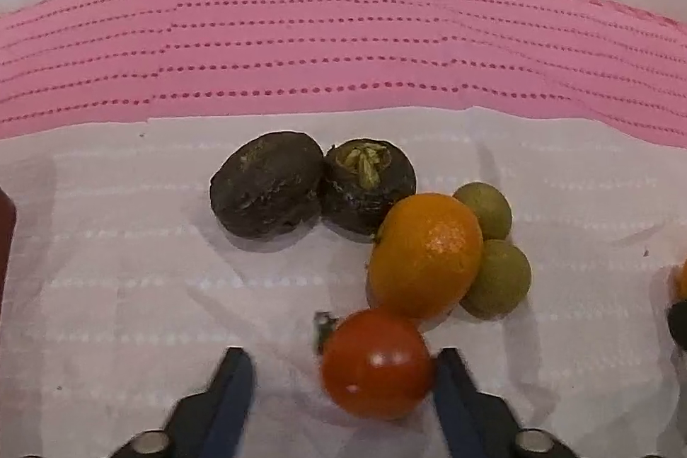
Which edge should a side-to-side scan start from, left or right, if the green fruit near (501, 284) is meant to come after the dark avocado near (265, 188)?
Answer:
left
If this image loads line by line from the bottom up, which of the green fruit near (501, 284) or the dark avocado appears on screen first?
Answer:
the green fruit
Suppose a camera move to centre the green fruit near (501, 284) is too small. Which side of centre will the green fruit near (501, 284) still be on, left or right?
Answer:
right
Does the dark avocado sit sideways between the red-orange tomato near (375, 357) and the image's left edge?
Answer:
yes
